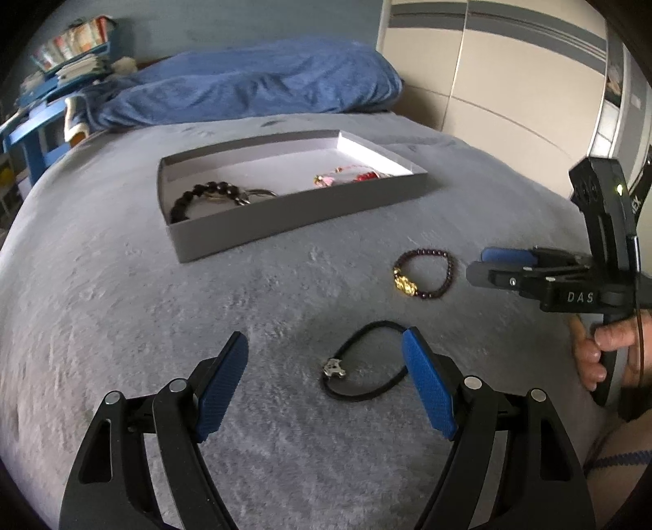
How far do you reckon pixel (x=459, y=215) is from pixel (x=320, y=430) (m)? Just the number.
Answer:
0.285
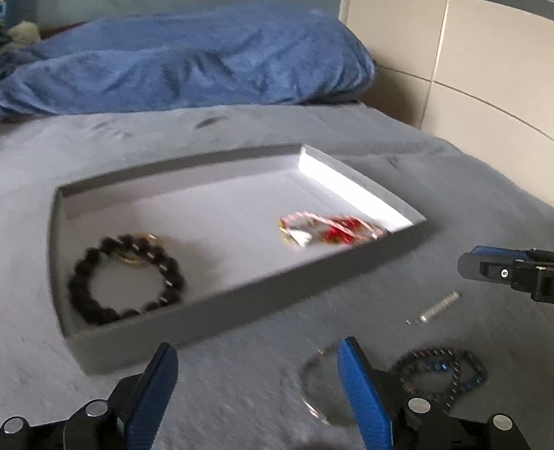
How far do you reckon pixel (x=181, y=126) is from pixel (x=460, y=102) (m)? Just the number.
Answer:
1.265
